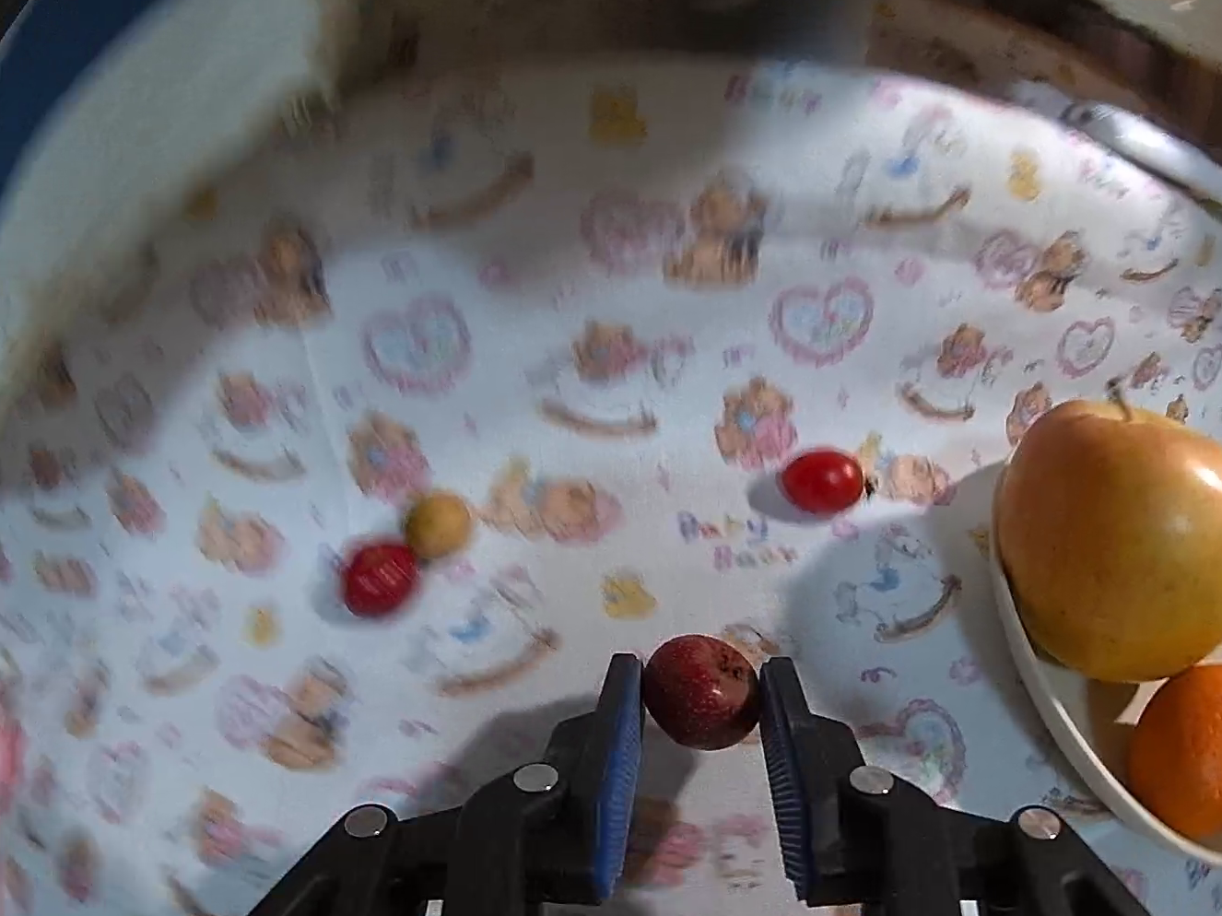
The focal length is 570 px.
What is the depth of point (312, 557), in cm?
17.4
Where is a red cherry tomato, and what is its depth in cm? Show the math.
Location: (820, 480)
Edges: (789, 503), (859, 459)
Span in the image = sqrt((859 - 789)**2 + (503 - 459)**2) = 83 px
True span ~ 2.9 cm
Distance = focal length * true span / span in the image = 570 * 2.9 / 83 = 19.9 cm
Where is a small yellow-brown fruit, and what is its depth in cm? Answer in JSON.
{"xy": [438, 524], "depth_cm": 16.8}
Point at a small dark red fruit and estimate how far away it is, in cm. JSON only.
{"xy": [703, 703], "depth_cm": 11.0}
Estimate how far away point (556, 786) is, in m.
0.077
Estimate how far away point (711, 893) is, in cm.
11.3
